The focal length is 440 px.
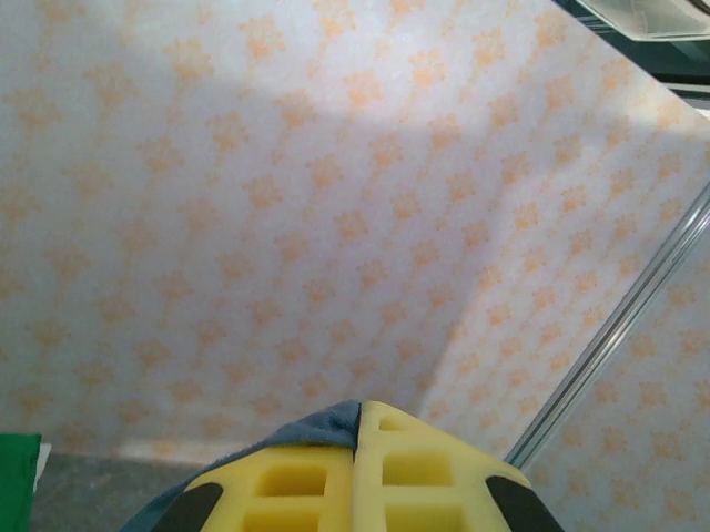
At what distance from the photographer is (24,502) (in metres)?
0.571

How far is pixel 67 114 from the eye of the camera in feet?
1.698

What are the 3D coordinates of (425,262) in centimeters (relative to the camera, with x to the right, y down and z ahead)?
(12.8, -0.8, 73.9)

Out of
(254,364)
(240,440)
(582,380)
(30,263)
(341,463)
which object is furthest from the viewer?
(582,380)

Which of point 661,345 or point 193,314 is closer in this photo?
point 193,314

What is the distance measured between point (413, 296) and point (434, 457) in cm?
70.0

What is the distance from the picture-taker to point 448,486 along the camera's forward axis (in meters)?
0.066

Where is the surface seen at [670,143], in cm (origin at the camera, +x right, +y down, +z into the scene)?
(55.4, -21.4, 74.6)

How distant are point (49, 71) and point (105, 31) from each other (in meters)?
0.080

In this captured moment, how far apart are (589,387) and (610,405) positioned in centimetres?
5.6

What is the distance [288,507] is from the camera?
5.8cm

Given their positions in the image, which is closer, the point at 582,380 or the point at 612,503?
the point at 612,503

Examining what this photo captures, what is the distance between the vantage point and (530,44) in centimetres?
61.5

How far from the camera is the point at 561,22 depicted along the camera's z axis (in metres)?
0.611

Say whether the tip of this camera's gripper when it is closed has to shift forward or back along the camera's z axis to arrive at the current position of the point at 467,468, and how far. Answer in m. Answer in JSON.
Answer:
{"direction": "back", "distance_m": 0.028}

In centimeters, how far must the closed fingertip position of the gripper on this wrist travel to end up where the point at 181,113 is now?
55.1

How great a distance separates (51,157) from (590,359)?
1.022 metres

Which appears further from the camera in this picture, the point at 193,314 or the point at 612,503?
the point at 612,503

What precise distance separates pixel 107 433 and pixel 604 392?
95.7cm

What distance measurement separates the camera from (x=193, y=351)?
27.70 inches

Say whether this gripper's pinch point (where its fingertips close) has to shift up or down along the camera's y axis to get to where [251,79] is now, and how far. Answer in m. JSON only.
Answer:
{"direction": "up", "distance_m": 0.273}

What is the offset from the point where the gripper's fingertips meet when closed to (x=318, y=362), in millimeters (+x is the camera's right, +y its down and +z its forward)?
(-56, 136, 683)

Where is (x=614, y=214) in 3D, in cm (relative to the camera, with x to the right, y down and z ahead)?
(48.2, -9.6, 78.9)

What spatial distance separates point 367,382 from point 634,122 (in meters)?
0.642

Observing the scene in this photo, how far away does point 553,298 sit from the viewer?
84.8cm

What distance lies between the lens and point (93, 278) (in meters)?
0.612

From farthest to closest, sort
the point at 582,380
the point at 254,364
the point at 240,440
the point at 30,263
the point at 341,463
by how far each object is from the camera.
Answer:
the point at 582,380, the point at 240,440, the point at 254,364, the point at 30,263, the point at 341,463
